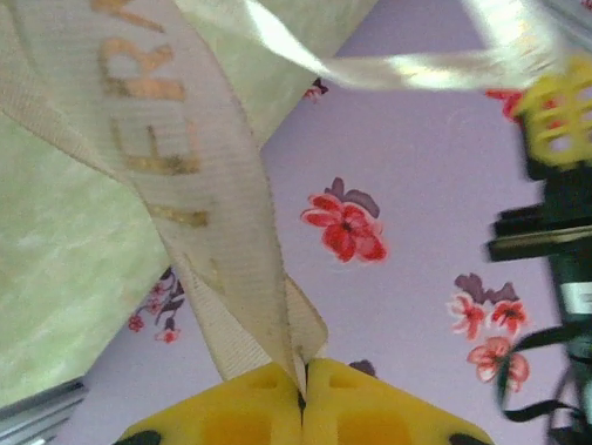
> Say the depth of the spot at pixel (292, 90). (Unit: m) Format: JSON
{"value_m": 0.507}
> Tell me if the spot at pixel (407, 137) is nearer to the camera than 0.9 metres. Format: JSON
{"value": true}
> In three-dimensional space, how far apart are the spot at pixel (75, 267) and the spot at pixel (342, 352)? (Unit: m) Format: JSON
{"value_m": 0.330}
